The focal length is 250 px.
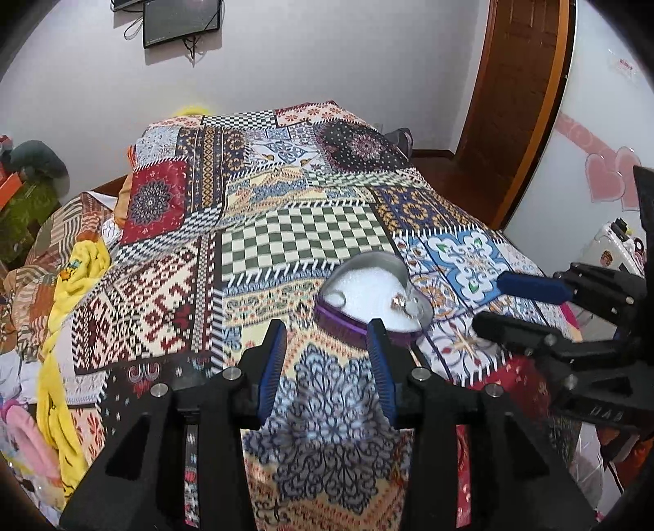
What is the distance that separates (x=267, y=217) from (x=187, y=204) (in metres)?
0.286

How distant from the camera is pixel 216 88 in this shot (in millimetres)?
1007

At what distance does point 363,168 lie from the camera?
618mm

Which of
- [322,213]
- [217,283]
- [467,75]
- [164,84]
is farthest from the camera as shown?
[467,75]

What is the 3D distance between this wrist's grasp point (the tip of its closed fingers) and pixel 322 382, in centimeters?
7.8

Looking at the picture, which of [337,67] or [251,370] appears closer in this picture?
[251,370]

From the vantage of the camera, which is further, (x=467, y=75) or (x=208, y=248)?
(x=467, y=75)

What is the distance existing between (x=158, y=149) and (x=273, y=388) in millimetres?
641

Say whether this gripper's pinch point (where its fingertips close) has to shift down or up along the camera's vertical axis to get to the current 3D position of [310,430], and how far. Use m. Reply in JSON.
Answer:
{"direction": "down", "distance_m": 0.092}

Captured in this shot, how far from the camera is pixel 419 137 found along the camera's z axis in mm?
1779

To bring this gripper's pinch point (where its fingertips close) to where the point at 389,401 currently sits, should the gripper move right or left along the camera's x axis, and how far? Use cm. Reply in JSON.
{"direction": "right", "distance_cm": 1.9}

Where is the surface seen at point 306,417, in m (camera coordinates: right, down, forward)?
(-0.016, 0.119, 0.167)

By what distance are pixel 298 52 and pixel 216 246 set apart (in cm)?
136.6

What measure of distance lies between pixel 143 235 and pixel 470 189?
208.8 cm

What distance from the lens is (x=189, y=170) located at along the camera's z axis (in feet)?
1.610

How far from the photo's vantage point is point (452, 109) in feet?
5.386

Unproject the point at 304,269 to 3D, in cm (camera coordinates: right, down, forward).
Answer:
(-2.4, 0.6, 25.8)

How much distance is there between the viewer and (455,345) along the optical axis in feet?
0.669

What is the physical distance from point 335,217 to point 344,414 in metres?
0.238

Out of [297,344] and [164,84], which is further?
[164,84]

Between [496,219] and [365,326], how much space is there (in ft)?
4.294

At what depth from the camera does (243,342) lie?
0.679 feet

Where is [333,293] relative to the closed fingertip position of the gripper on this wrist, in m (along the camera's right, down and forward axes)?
(0.005, -0.009, 0.082)

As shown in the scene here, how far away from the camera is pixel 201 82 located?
94.1 cm

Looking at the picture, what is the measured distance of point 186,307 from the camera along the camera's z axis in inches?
8.74

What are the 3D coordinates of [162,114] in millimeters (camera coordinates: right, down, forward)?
(-899, -806, 963)

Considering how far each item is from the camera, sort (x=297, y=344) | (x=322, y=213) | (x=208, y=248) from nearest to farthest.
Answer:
(x=297, y=344), (x=208, y=248), (x=322, y=213)
